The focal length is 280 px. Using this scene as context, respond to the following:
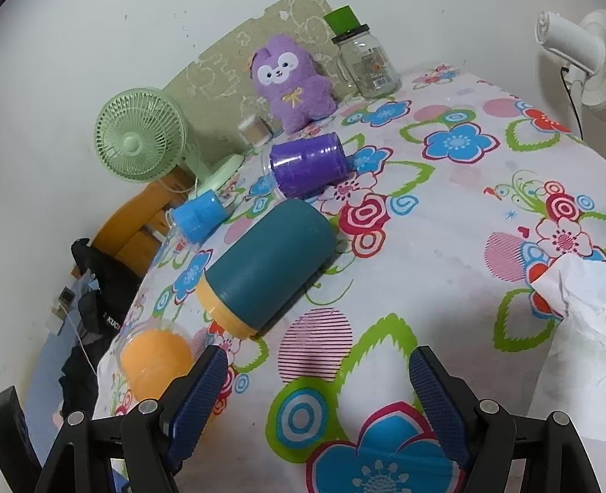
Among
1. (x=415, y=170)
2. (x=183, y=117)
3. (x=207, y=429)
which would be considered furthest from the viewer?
(x=183, y=117)

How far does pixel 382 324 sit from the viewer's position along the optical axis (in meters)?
0.158

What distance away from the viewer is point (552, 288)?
0.102m

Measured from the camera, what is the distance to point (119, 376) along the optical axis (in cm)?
31.6

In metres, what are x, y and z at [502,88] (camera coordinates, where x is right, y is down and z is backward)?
(0.471, -0.406, -0.463)

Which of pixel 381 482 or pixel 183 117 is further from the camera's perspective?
pixel 183 117

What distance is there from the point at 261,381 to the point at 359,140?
0.314 metres

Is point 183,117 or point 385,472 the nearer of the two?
point 385,472

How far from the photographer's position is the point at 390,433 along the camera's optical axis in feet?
0.361

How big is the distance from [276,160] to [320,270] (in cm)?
12.9

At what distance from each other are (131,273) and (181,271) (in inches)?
31.93

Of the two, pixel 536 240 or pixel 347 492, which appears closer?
pixel 347 492

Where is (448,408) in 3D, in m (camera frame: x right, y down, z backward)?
(0.045, 0.049, -0.066)

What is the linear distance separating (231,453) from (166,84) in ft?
2.487

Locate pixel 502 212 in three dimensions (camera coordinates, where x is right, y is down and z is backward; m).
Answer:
(0.138, -0.028, -0.156)

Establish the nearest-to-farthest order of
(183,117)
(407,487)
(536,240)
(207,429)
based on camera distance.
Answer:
(407,487)
(536,240)
(207,429)
(183,117)

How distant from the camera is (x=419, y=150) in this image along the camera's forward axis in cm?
26.1

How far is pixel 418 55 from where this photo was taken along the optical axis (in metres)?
0.477

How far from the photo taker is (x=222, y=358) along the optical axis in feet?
0.351

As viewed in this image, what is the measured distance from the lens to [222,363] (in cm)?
10.6

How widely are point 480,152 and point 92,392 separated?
4.166 ft

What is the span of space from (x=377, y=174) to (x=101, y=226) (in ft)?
3.520

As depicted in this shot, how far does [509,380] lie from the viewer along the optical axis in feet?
0.303
